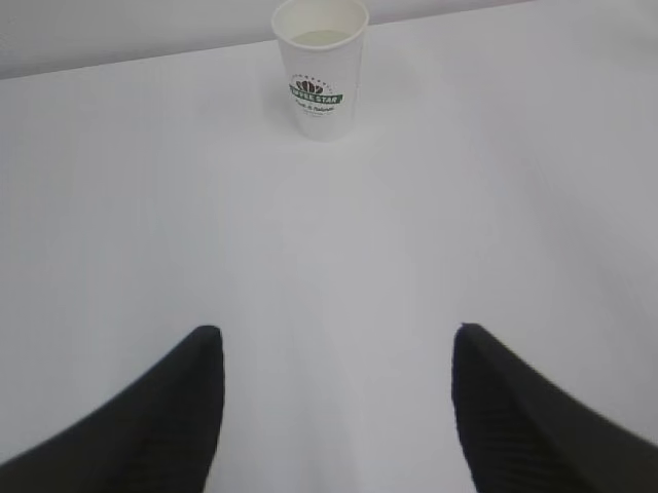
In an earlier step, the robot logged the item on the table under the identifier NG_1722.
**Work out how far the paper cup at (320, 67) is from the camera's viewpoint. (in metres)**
0.43

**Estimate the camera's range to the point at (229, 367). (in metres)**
0.37

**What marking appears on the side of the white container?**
A printed logo with lettering

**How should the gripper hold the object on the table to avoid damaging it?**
Gently, without crushing its sides

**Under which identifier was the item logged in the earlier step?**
The item was logged under the identifier NG_1722.

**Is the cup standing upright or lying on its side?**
The cup is standing upright.

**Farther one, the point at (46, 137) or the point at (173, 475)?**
point at (46, 137)

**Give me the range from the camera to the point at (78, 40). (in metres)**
0.60

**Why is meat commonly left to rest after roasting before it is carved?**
Resting helps the meat retain its juices when it is carved.

